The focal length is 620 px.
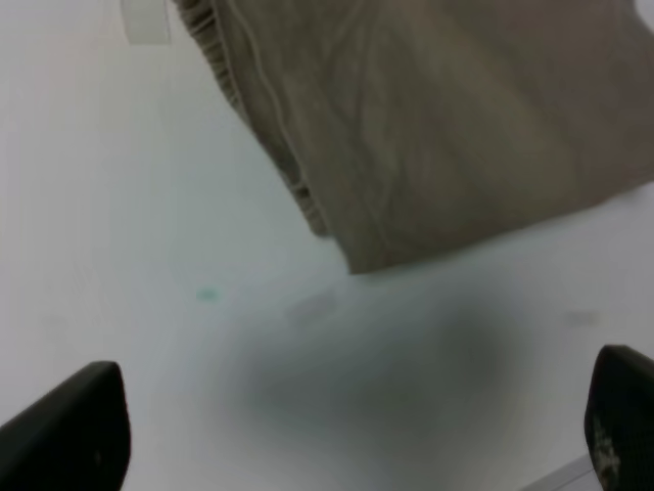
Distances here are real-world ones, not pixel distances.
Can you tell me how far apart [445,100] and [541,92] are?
0.182 ft

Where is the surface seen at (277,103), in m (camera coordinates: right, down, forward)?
(-0.022, -0.064, 0.285)

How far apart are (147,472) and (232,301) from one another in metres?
0.083

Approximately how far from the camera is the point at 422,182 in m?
0.296

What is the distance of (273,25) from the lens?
0.283 m

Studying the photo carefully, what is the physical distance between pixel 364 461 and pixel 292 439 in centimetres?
4.0

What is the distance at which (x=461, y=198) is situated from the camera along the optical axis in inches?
11.91

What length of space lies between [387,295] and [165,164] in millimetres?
128

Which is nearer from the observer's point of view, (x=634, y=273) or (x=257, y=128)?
(x=257, y=128)

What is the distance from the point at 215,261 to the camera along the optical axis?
11.51 inches

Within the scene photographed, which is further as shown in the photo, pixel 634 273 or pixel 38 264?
pixel 634 273

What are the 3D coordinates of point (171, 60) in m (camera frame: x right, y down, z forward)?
(-0.072, -0.085, 0.290)

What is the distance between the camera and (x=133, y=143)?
0.926 feet

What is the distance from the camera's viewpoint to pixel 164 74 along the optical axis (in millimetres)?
289

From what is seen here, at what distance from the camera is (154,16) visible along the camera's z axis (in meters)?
0.288

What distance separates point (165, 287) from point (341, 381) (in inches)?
3.88

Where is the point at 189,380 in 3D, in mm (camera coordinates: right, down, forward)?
(-63, 63, 286)

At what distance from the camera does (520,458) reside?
34.5cm

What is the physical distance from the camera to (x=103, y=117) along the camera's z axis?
0.913 ft

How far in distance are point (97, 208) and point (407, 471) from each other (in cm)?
19.9

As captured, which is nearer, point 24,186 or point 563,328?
point 24,186
